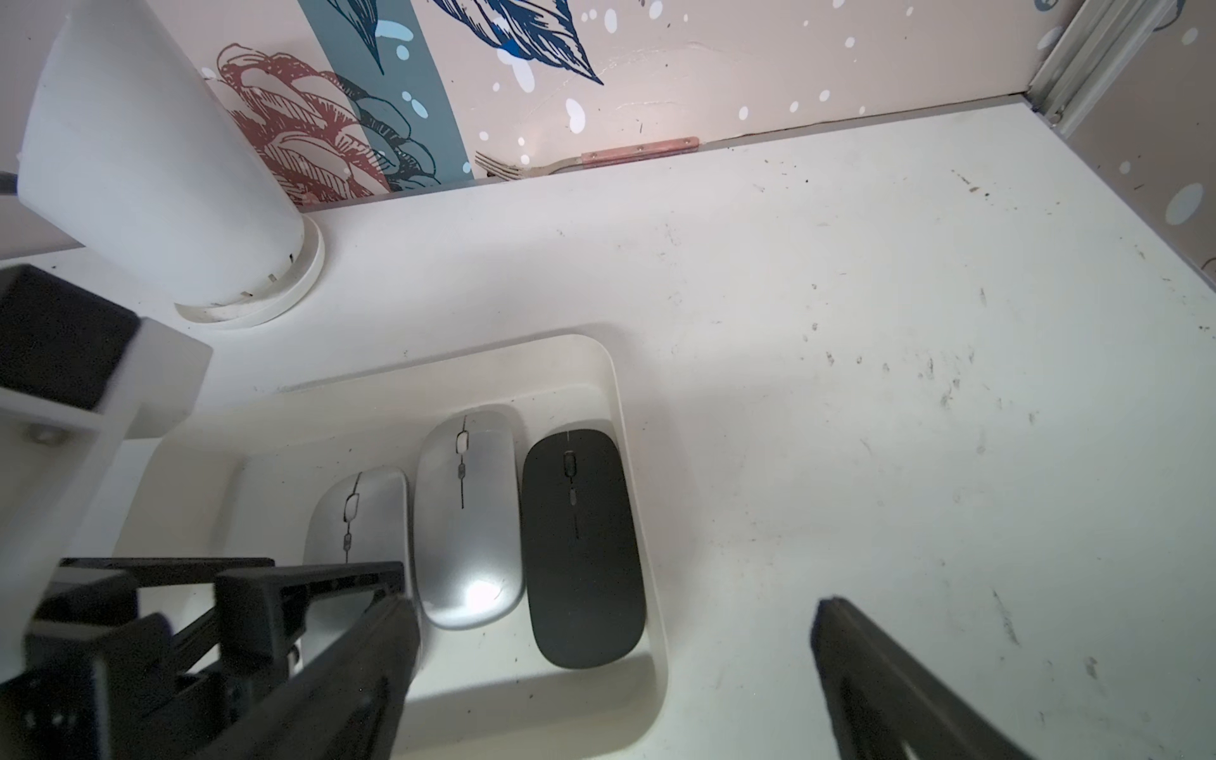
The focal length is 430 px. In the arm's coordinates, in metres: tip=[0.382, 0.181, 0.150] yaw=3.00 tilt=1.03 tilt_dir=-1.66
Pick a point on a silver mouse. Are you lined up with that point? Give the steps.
Silver mouse: pixel (357, 512)
Where the gripper would land if lowered straight down: (632, 643)
Gap right in the image ≈ -0.145 m
Gap up in the image ≈ 0.055 m
Image right, in the arm's axes = (cos(yaw), sin(yaw)) = (cos(3.00), sin(3.00)) = (-0.990, 0.141)
Image up, in the arm's axes = (-sin(yaw), cos(yaw)) = (-0.141, -0.990)
Move = gap right × image right + gap up × image up = -0.145 × (-0.990, 0.141) + 0.055 × (-0.141, -0.990) = (0.136, -0.075) m
Target = tip + move = (0.382, 0.181) + (0.136, -0.075) = (0.518, 0.106) m
Length of the move = √(0.136² + (-0.075)²) = 0.155 m
Lined up (within 0.02 m)? 0.155 ≥ 0.02, so no
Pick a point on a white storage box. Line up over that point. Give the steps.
White storage box: pixel (612, 395)
Where the gripper would land if lowered straight down: (632, 643)
Gap right in the image ≈ -0.009 m
Gap up in the image ≈ 0.121 m
Image right, in the arm's axes = (cos(yaw), sin(yaw)) = (cos(3.00), sin(3.00)) = (-0.990, 0.141)
Image up, in the arm's axes = (-sin(yaw), cos(yaw)) = (-0.141, -0.990)
Move = gap right × image right + gap up × image up = -0.009 × (-0.990, 0.141) + 0.121 × (-0.141, -0.990) = (-0.008, -0.121) m
Target = tip + move = (0.382, 0.181) + (-0.008, -0.121) = (0.374, 0.060) m
Length of the move = √((-0.008)² + (-0.121)²) = 0.121 m
Lined up before the move (within 0.02 m)? 0.121 ≥ 0.02, so no
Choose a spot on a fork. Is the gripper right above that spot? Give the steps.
Fork: pixel (593, 159)
Where the gripper would land if lowered straight down: (632, 643)
Gap right in the image ≈ -0.031 m
Gap up in the image ≈ 0.393 m
Image right, in the arm's axes = (cos(yaw), sin(yaw)) = (cos(3.00), sin(3.00)) = (-0.990, 0.141)
Image up, in the arm's axes = (-sin(yaw), cos(yaw)) = (-0.141, -0.990)
Move = gap right × image right + gap up × image up = -0.031 × (-0.990, 0.141) + 0.393 × (-0.141, -0.990) = (-0.025, -0.393) m
Target = tip + move = (0.382, 0.181) + (-0.025, -0.393) = (0.357, -0.212) m
Length of the move = √((-0.025)² + (-0.393)²) = 0.394 m
Lined up (within 0.02 m)? 0.394 ≥ 0.02, so no
